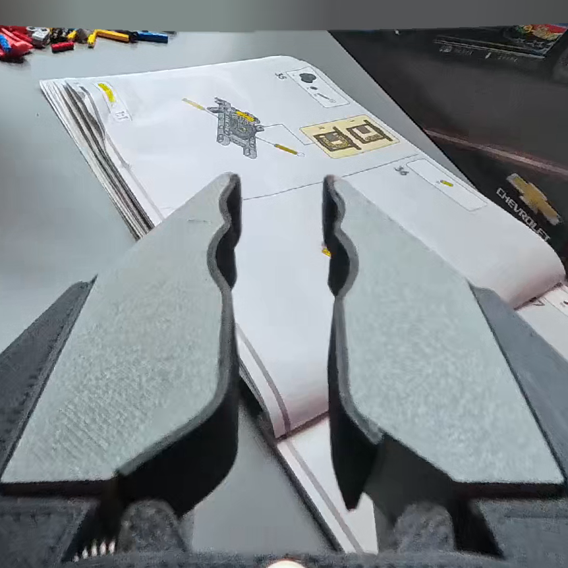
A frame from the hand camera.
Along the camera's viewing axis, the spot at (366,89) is 40.6 centimeters out.
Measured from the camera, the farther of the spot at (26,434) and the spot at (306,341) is the spot at (306,341).
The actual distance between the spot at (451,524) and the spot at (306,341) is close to 15.8 centimeters.
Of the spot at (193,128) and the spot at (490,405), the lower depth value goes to the spot at (490,405).
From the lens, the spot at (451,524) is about 6.2 centimeters away.
